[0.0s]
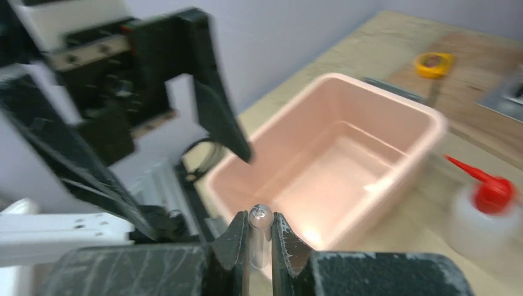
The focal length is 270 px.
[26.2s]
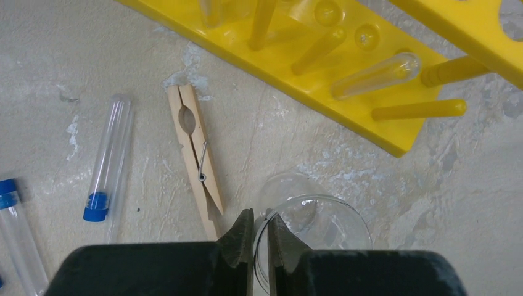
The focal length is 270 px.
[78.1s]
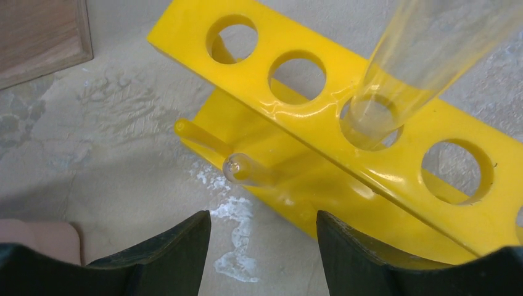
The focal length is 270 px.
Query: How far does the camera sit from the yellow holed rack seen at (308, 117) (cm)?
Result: About 10.2 centimetres
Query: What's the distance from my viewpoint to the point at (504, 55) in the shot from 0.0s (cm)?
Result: About 50.1 centimetres
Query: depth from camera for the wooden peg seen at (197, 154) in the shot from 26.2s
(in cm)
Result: About 17.4 centimetres
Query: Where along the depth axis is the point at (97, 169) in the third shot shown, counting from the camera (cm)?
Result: About 21.7 centimetres
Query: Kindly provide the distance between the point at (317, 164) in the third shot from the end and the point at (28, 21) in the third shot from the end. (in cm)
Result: About 45.6 centimetres
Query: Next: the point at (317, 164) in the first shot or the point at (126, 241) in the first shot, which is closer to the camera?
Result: The point at (126, 241) in the first shot
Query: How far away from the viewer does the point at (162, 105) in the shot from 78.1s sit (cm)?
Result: About 21.3 centimetres
